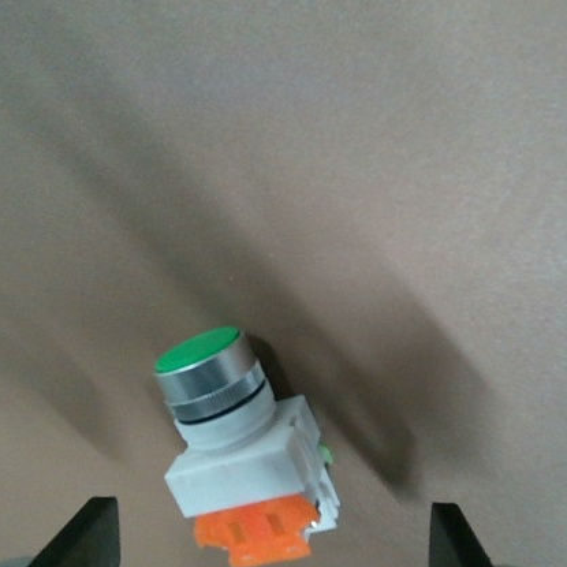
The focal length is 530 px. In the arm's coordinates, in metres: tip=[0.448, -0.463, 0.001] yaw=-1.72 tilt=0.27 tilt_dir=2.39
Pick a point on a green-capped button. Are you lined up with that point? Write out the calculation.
Green-capped button: at (237, 444)
Where the gripper would land: (282, 512)
Gap right in the image ≈ -0.006 m
Gap up in the image ≈ 0.040 m
Image right, in the arm's axes = (cos(yaw), sin(yaw)) = (cos(-1.72), sin(-1.72)) = (-0.149, -0.989)
Image up, in the arm's axes = (-sin(yaw), cos(yaw)) = (0.989, -0.149)
Move = gap right × image right + gap up × image up = -0.006 × (-0.149, -0.989) + 0.040 × (0.989, -0.149) = (0.040, 0.000) m
Goal = tip + move = (0.448, -0.463) + (0.040, 0.000) = (0.488, -0.463) m
Distance to move = √(0.040² + 0.000²) = 0.040 m
Lined up (within 0.02 m)? 0.040 ≥ 0.02, so no
